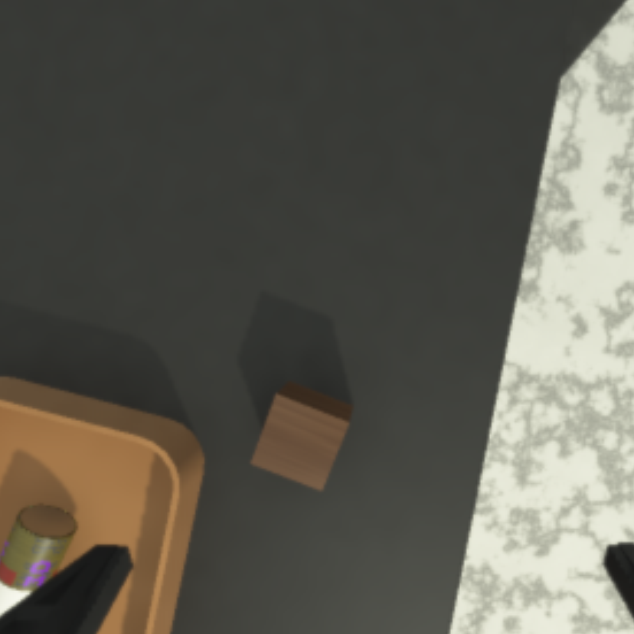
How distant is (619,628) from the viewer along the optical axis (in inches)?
38.80

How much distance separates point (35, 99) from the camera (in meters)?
0.257

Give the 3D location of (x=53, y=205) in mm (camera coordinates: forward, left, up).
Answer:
(258, 115, 45)

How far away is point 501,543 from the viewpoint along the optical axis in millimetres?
1012

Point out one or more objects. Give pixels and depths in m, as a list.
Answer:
- battery (28, 557): 0.237 m
- tray (65, 472): 0.261 m
- cube (302, 435): 0.215 m

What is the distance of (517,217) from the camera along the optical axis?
23.3 centimetres

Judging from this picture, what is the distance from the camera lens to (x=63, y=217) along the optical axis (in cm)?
25.8

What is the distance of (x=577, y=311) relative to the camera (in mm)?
980

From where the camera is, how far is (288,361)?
0.813 feet

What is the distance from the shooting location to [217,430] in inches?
9.98
